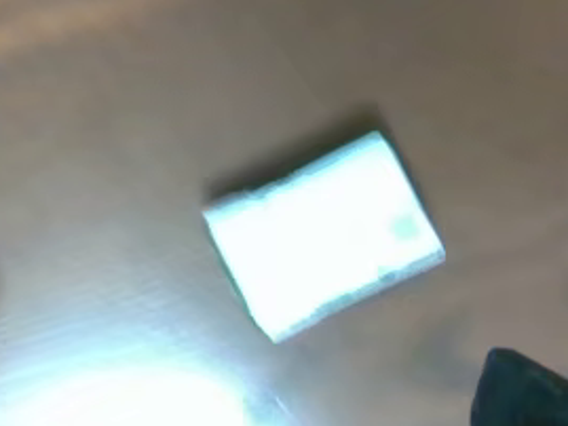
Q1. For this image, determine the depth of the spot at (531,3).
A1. 33.7 cm.

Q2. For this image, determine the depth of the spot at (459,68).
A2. 33.6 cm.

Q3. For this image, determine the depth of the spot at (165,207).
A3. 32.3 cm.

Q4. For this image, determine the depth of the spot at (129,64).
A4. 31.4 cm.

